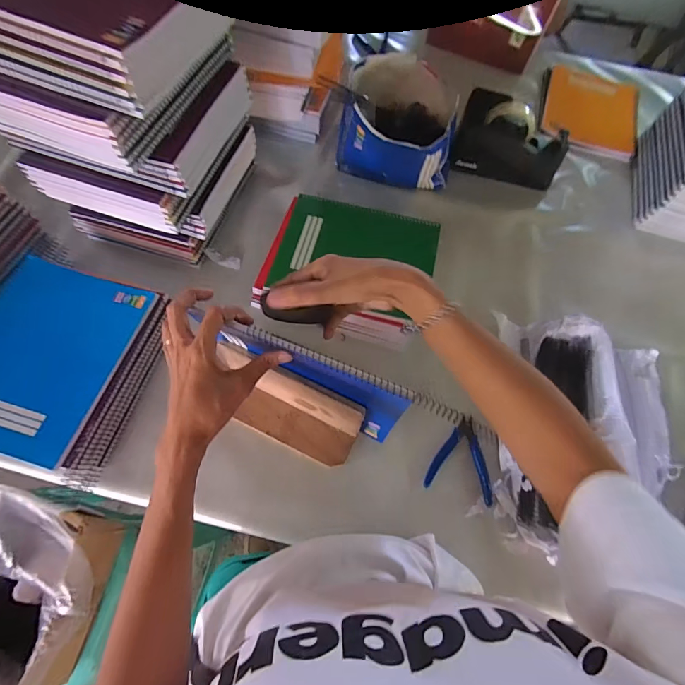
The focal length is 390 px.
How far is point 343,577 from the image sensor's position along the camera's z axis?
1.262 feet

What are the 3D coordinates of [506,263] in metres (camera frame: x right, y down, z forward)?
(0.274, -0.133, 0.659)

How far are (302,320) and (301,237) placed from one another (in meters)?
0.264

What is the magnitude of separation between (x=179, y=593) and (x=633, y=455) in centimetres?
56.9

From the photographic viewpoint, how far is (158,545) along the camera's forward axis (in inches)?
12.81

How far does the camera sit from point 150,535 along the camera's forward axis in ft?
1.077

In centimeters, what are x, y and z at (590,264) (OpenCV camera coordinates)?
(40.7, -12.8, 65.0)

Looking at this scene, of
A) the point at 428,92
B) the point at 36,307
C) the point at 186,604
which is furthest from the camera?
the point at 428,92

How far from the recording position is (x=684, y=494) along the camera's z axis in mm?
513

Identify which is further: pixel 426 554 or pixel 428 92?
pixel 428 92

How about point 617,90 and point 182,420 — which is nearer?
point 182,420

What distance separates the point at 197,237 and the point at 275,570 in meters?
0.457

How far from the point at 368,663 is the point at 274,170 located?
0.709 m

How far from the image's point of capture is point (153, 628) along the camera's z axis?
0.308m

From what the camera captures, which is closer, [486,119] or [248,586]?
[248,586]

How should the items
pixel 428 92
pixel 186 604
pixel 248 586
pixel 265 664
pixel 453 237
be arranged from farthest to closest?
pixel 428 92
pixel 453 237
pixel 248 586
pixel 186 604
pixel 265 664

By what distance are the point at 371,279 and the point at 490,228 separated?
42.8cm

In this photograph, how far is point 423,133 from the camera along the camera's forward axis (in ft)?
2.501

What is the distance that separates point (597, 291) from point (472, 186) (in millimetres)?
290

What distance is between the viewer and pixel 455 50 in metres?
0.889

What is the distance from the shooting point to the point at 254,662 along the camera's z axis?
23.3 centimetres

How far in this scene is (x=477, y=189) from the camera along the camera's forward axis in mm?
741

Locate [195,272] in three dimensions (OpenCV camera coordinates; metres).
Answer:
(-0.243, -0.116, 0.652)
